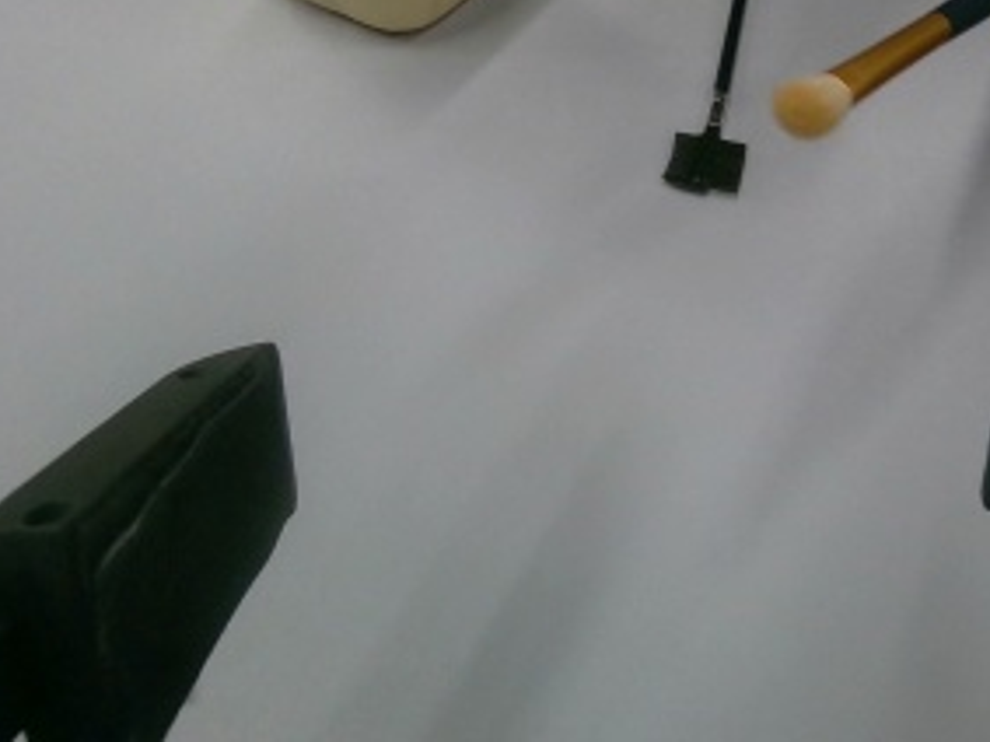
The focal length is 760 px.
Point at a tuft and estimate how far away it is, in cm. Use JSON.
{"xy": [813, 103], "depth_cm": 13.0}
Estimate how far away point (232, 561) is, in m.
0.076
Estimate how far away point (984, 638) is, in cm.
17.5
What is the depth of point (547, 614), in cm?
17.3
